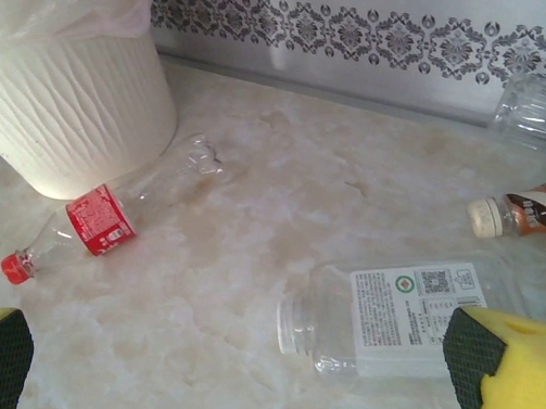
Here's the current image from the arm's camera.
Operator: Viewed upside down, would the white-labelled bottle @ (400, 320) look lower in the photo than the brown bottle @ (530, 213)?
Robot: no
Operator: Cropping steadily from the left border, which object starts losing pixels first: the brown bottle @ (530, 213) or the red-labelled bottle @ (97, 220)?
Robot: the red-labelled bottle
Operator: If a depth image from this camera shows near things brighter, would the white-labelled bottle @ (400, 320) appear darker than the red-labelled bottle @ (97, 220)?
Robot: no
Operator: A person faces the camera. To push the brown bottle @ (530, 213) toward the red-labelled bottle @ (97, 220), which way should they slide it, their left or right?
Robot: right
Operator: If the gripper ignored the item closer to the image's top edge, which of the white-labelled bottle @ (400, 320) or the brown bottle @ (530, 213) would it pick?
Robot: the white-labelled bottle
